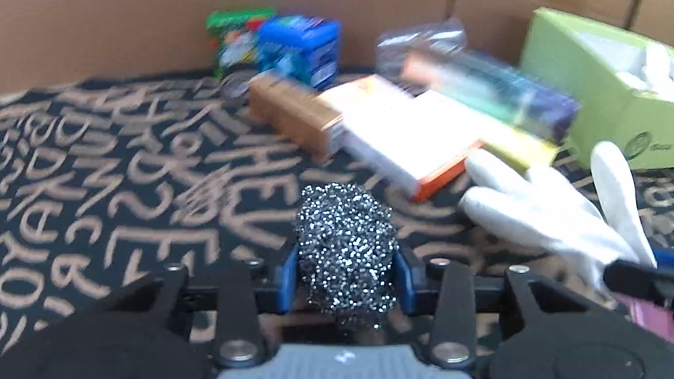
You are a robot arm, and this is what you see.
the on-screen vertical direction for getting the steel wool scrubber at 345,244 to the green packet at 235,37 is up
In this shot, the vertical image direction of the brown box at 294,117 with respect to the blue box at 306,49 is down.
direction to move the brown box at 294,117 to reach the orange-edged white box at 406,134, left or right: right
Pushing the blue box at 306,49 to the steel wool scrubber at 345,244 moves it, in depth from the camera, closer
the depth move for the steel wool scrubber at 345,244 to reach the brown box at 294,117, relative to the camera, is farther
